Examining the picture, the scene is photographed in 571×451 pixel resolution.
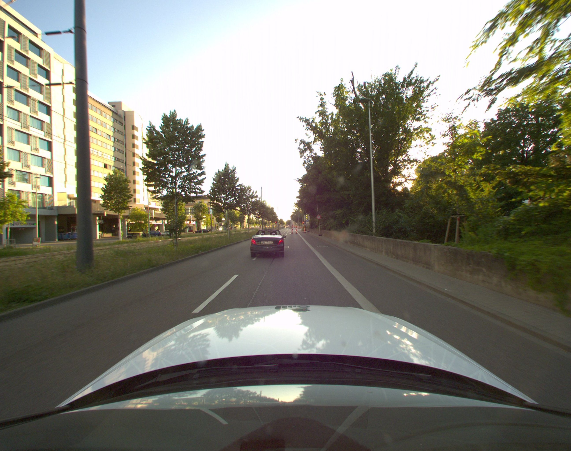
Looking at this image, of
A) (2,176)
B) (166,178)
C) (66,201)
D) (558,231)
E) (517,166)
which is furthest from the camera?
(66,201)

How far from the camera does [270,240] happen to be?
9.94 m

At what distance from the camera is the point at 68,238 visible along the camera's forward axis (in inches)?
1502

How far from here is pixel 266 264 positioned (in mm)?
8646

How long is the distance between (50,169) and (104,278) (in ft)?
147

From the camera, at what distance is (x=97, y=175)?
56.9 meters

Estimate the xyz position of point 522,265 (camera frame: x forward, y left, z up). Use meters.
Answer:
(3.83, -4.18, -0.74)

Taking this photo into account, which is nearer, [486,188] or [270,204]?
[486,188]

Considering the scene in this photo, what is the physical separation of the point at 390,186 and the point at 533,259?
12.6 meters

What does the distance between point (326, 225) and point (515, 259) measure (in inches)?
1016

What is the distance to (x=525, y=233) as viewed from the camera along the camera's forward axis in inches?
217

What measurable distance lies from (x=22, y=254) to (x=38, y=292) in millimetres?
13016

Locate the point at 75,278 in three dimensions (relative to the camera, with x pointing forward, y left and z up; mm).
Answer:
(5347, 5357, -1352)

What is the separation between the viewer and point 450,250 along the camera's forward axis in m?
5.68

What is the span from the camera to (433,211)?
30.2ft

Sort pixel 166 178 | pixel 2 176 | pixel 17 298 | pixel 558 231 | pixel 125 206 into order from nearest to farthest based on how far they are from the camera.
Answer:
1. pixel 17 298
2. pixel 558 231
3. pixel 166 178
4. pixel 2 176
5. pixel 125 206

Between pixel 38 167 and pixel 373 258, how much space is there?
161 ft

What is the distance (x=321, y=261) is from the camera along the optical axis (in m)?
9.29

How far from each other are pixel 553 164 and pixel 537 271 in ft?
11.3

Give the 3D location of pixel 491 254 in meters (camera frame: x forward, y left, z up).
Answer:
(4.51, -4.26, -0.62)

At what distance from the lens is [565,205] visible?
5.03 metres

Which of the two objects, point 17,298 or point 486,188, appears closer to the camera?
point 17,298

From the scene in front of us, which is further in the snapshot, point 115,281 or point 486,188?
point 486,188
